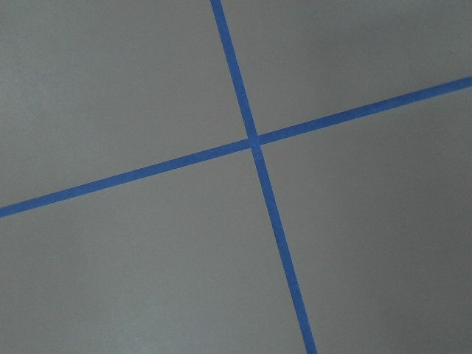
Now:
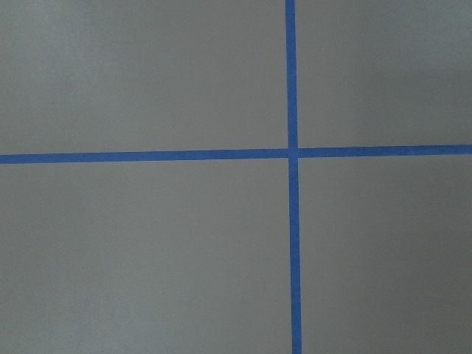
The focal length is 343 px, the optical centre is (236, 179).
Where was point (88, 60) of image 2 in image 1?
[24, 101]
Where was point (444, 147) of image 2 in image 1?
[404, 97]
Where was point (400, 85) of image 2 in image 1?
[344, 45]
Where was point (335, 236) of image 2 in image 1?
[318, 214]
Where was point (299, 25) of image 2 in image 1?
[227, 10]
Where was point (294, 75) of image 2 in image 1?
[235, 62]
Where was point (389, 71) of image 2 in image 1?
[330, 34]
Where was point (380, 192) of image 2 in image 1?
[351, 158]
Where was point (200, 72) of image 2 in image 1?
[140, 83]
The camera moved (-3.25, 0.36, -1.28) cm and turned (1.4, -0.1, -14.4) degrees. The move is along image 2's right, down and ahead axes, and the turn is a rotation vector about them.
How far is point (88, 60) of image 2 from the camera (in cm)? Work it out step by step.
Match in image 1: (24, 101)
Lens distortion: small
Corrected for the turn = (24, 101) rotated by (-1.4, 0.1, 14.4) degrees = (51, 60)
Disparity in x = 51 - 88 = -37 px
Pixels from centre = 51 - 236 = -185 px
Depth = (focal length * move right - pixels from centre * move ahead) / disparity = (343 * (-3.25) - (-185) * (-1.28)) / (-37) = (-1114.75 - 236.8) / (-37) = -1351.55 / (-37) = 36.5 cm
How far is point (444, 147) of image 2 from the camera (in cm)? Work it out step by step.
Match in image 1: (404, 97)
Lens distortion: small
Corrected for the turn = (404, 97) rotated by (-1.4, 0.1, 14.4) degrees = (418, 150)
Disparity in x = 418 - 444 = -26 px
Pixels from centre = 418 - 236 = 182 px
Depth = (focal length * move right - pixels from centre * move ahead) / disparity = (343 * (-3.25) - 182 * (-1.28)) / (-26) = (-1114.75 - (-232.96)) / (-26) = -881.79 / (-26) = 33.9 cm
